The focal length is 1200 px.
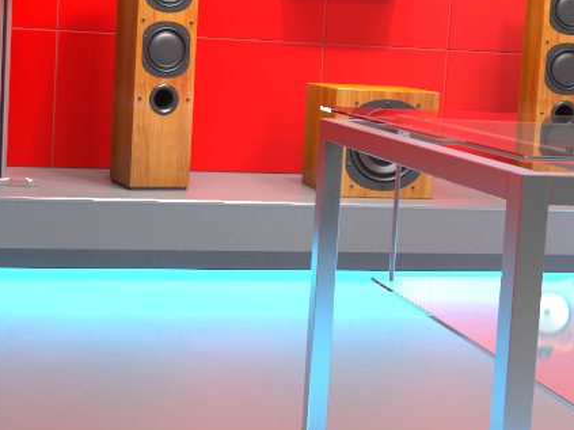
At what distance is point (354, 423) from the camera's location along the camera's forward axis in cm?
247

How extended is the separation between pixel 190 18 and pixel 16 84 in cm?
79

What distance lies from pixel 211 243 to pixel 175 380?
1.07 meters

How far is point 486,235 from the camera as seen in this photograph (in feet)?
13.0

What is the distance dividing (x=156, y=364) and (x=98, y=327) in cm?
35

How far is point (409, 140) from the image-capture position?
122 cm

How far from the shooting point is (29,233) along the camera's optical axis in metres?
3.57

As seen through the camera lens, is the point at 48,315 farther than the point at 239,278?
No

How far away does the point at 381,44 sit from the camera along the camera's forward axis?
4.59m

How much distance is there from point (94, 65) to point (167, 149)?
2.05 ft

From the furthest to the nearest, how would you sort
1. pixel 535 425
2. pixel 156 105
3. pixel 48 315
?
pixel 156 105
pixel 48 315
pixel 535 425

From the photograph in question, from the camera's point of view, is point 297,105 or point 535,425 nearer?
point 535,425

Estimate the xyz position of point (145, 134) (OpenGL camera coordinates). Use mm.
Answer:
(-454, 258, -3846)

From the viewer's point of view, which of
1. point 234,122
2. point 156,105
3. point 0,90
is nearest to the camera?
point 0,90

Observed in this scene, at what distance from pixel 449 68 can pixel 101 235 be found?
5.61ft

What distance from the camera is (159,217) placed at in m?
3.67

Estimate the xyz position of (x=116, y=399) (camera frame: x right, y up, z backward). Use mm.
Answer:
(-358, -384, -2522)

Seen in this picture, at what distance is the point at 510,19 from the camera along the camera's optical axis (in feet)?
15.5

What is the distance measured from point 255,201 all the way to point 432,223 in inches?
23.0

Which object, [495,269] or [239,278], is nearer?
[239,278]

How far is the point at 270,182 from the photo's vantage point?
14.1ft

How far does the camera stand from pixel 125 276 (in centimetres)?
375

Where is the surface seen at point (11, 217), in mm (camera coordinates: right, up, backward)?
(-819, -8, -3548)
